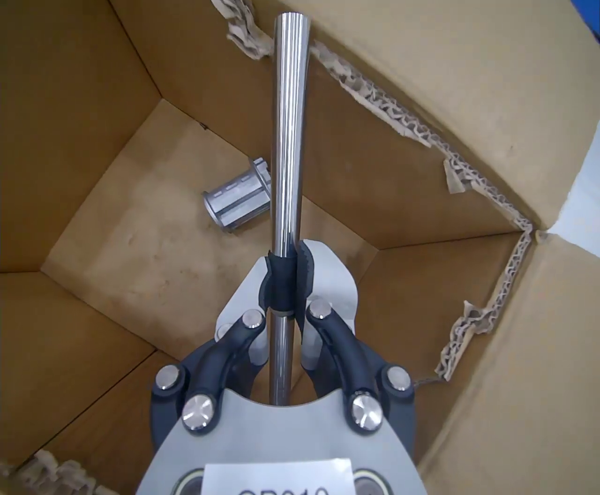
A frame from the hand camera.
Judging by eye, pixel (524, 161) is 4.2 inches from the camera.
A string stretched from the long shiny steel rod near (287, 141) to the short silver ribbed metal cylinder near (236, 201) would measure 4.9 inches.
From the lens, pixel (411, 353) is about 5.5 inches away.
The depth at pixel (113, 32) is 5.7 inches.
From pixel (355, 121) to pixel (524, 161) it is 3.6 inches.
